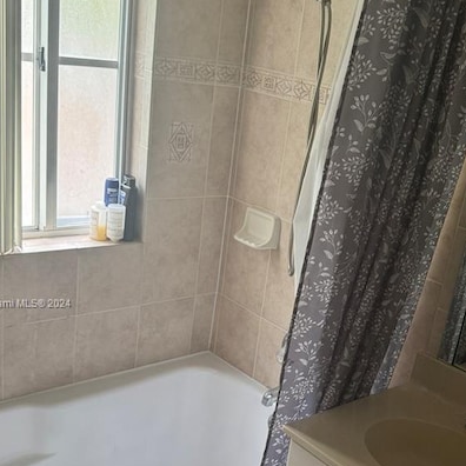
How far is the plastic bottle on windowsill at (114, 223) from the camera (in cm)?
241.2
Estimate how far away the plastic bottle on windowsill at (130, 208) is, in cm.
244.5
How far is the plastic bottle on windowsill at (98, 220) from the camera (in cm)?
242.2
